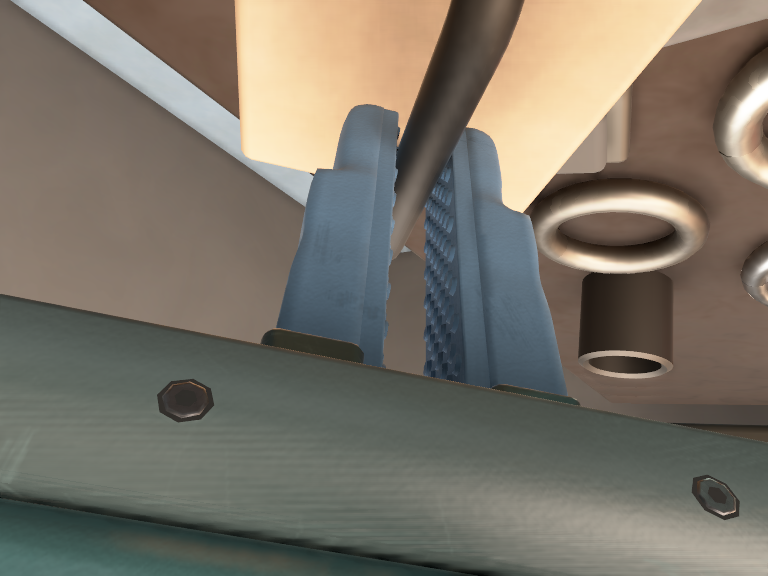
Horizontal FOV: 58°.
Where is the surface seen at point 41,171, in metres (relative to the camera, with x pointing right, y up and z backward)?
(-0.866, 0.295, -1.735)

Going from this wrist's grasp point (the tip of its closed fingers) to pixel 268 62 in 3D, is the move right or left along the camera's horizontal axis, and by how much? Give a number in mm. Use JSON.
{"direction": "left", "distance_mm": 34}

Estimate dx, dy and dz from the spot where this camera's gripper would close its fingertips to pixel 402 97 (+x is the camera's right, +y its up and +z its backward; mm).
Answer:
(-2, 18, -17)

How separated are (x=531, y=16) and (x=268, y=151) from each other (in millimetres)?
91

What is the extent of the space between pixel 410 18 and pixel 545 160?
0.060m

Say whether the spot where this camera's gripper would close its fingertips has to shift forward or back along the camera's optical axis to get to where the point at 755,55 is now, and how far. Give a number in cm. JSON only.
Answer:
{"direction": "forward", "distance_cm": 30.3}

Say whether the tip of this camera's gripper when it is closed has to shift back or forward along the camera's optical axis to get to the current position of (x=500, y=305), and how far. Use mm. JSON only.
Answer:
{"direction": "back", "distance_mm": 50}

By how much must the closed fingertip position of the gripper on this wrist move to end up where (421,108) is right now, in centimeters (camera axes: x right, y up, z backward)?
(0.0, 0.2, 3.4)

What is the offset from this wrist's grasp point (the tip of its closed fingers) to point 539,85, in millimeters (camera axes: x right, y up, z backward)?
(29, 17, -5)

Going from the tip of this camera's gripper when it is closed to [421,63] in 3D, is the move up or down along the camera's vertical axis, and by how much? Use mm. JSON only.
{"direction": "up", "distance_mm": 22}

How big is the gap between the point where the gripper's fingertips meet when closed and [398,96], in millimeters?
25

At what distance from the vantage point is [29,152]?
67.49 inches

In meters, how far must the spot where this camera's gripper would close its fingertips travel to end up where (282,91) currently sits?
0.044

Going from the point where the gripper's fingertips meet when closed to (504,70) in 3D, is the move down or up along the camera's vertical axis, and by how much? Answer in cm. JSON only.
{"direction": "up", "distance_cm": 2.0}

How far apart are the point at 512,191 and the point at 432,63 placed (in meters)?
0.099

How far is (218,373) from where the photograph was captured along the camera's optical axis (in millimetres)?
63

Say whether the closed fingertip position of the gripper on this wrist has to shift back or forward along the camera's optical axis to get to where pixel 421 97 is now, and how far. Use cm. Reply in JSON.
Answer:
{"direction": "back", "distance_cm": 3.6}

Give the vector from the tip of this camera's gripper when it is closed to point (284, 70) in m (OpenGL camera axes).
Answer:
(-0.030, 0.024, -0.015)

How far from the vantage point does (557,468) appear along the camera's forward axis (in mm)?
64

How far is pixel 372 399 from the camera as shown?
2.56 inches
